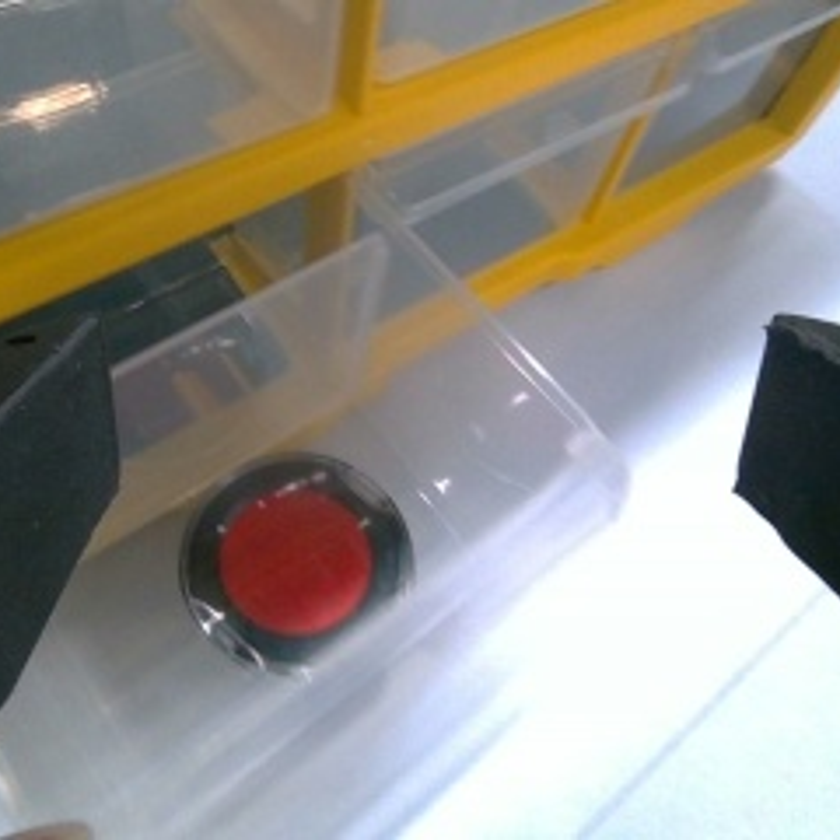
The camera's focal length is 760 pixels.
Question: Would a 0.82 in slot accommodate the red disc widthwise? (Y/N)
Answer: N.

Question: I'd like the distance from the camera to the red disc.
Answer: 7.9 in.

